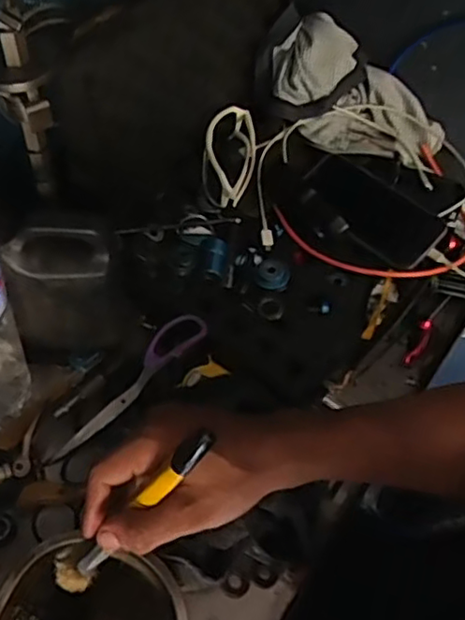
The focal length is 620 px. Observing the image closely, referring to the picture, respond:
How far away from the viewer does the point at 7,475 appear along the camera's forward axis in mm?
547

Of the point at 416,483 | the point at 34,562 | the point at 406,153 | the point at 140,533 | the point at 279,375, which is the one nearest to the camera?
the point at 140,533

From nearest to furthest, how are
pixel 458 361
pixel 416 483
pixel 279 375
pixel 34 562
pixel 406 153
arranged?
pixel 416 483, pixel 34 562, pixel 279 375, pixel 406 153, pixel 458 361

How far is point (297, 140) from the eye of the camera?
0.75m

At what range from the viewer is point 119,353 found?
63.0 cm

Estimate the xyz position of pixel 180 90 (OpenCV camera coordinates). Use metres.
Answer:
(-0.055, -0.231, 0.632)

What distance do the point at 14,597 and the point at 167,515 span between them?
0.20m

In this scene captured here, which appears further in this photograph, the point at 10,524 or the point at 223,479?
the point at 10,524

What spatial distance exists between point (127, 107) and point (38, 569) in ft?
1.38

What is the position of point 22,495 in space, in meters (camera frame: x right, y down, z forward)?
(-0.187, 0.164, 0.548)

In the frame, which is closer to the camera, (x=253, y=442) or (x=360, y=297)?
(x=253, y=442)

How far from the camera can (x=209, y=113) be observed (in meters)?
0.70

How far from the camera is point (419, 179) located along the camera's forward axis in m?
0.72

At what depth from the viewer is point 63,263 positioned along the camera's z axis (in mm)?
510

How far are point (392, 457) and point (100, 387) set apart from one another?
0.958 ft

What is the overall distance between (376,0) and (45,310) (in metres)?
0.53

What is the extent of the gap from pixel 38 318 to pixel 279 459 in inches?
10.93

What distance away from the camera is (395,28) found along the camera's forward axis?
0.79m

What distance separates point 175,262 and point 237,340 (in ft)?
0.37

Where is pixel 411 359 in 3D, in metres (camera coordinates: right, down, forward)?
(0.183, 0.050, 0.677)

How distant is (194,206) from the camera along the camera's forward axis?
694 mm

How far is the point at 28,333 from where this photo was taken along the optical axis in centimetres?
59.3

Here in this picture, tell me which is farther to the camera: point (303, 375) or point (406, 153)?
point (406, 153)
